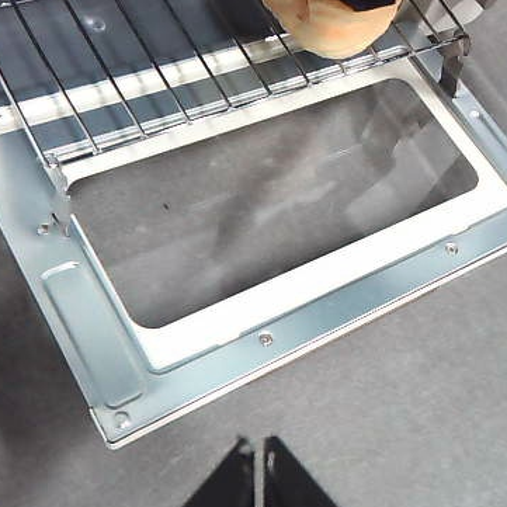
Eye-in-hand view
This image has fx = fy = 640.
The lateral shift required before the jaws line up with the bread near (327, 25) is 3 cm to the right.
Along the gripper's pointing direction, the bread near (327, 25) lies ahead of the fingertips by 23 cm.
In this camera frame, the fingers aim at the bread near (327, 25) once they move up.
